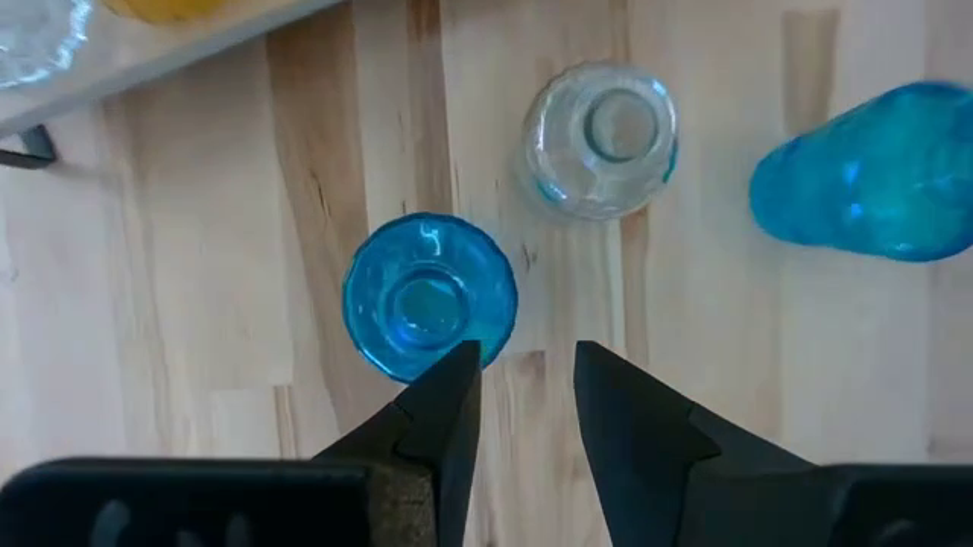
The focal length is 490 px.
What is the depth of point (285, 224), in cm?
25.1
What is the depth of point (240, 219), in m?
0.249
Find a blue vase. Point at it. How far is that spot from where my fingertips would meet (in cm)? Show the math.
Where the fingertips would meet: at (535, 364), depth ~ 11.0 cm
Blue vase: at (862, 189), depth ~ 19.1 cm
Forward = object depth - fingertip depth = 19.1 - 11.0 = 8.1 cm
Right of the fingertips ~ 13.7 cm
Down from the fingertips ~ -5.4 cm
Total distance = sqrt(forward**2 + right**2 + down**2) = sqrt(8.1**2 + 13.7**2 + (-5.4)**2) = 16.8 cm
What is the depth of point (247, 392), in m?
0.255
